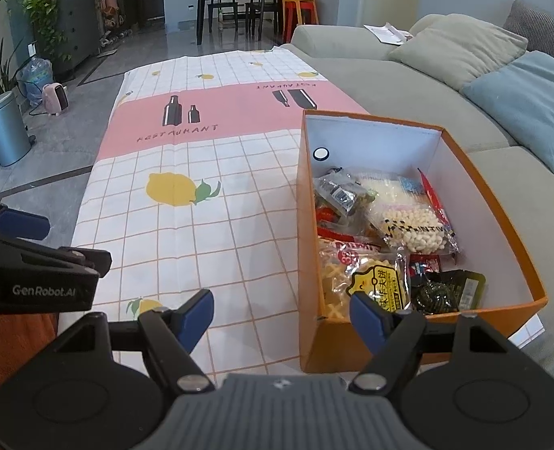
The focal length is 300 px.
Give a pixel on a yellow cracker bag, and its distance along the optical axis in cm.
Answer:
[368, 282], 25.8 cm

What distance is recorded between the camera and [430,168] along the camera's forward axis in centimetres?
40.7

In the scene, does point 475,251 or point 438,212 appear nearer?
point 475,251

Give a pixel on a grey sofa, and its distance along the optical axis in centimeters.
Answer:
(428, 89), 78.2 centimeters

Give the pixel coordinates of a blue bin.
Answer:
(3, 130)

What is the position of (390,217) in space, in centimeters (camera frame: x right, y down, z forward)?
(12.1, -0.8, 30.6)

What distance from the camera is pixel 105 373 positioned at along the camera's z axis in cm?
5.4

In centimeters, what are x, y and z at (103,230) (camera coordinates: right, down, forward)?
(-23.6, 0.8, 36.3)

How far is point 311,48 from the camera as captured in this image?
1039 millimetres

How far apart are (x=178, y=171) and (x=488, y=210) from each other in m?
0.432

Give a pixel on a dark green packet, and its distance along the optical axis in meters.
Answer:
(444, 291), 0.250 meters

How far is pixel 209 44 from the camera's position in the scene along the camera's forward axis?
285.8 centimetres

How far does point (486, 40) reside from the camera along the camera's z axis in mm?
730

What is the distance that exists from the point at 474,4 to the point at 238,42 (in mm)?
2572

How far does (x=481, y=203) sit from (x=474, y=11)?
1438mm

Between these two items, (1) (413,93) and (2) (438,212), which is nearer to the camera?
(2) (438,212)

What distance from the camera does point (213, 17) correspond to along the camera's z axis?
3.739 meters

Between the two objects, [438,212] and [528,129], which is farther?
[528,129]

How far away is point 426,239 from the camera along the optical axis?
28.2cm

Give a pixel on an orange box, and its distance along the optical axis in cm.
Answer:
(500, 209), 25.2 cm

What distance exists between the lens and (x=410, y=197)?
37.6cm

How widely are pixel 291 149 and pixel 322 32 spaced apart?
2.906 ft
